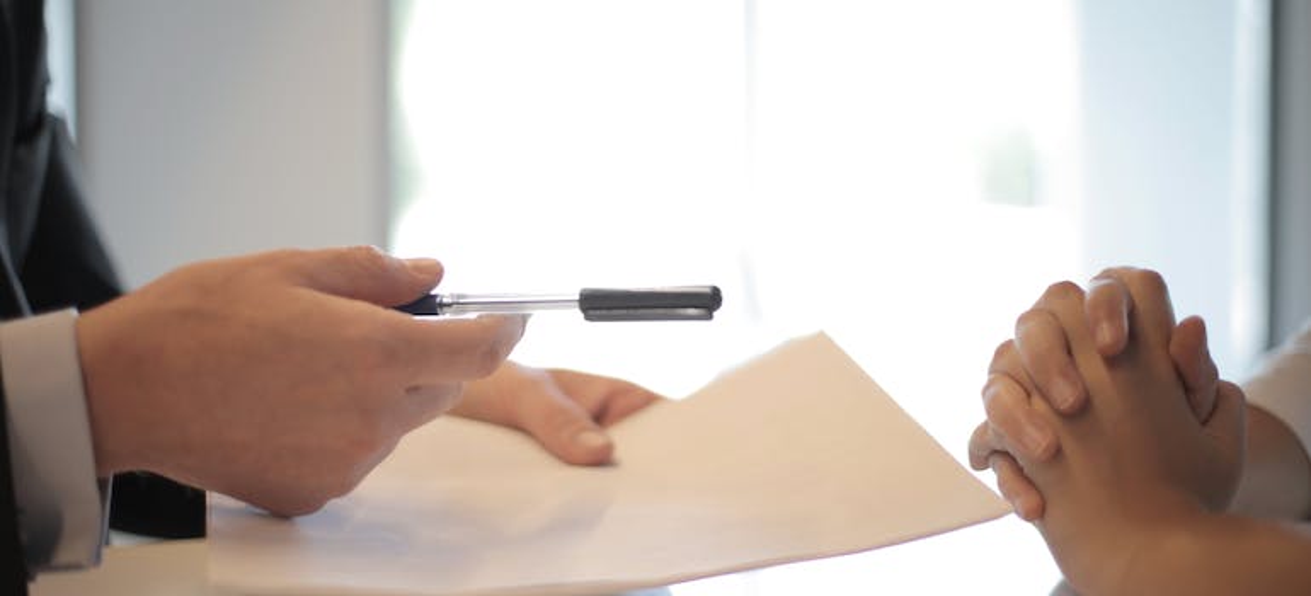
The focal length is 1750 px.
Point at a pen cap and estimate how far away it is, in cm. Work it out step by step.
Pixel: (651, 303)
Opposite edges: (579, 305), (722, 300)
Apparent size = √((722 - 579)² + (305 - 300)²) = 143 px
Real size ≈ 5.6 cm
Distance = focal length × real size / apparent size = 1750 × 5.6 / 143 = 68.5 cm
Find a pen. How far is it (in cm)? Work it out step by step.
Pixel: (586, 303)
Opposite edges: (395, 307), (719, 300)
Apparent size = √((719 - 395)² + (307 - 300)²) = 324 px
Real size ≈ 12.6 cm
Distance = focal length × real size / apparent size = 1750 × 12.6 / 324 = 68.1 cm
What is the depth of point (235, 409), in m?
0.641
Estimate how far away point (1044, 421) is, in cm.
72.2
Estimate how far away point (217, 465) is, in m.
0.656
